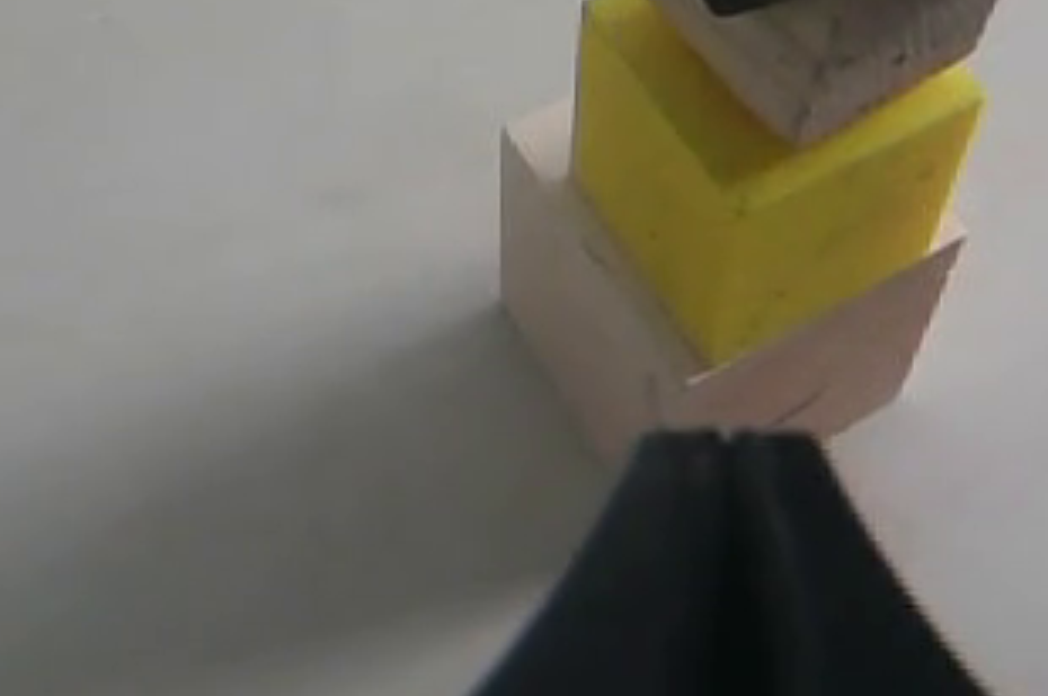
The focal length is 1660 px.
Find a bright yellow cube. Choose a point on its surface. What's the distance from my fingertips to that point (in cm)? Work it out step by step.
Where the fingertips would meet: at (746, 557), depth: about 12.0 cm
Bright yellow cube: at (755, 231), depth: about 31.8 cm
Forward = object depth - fingertip depth = 31.8 - 12.0 = 19.8 cm
Right of the fingertips: about 0.4 cm
Down from the fingertips: about -0.9 cm
Straight-line distance = sqrt(forward^2 + right^2 + down^2) = sqrt(19.8^2 + 0.4^2 + (-0.9)^2) = 19.8 cm
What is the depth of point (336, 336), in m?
0.440
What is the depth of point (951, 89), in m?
0.332
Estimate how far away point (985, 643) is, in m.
0.407
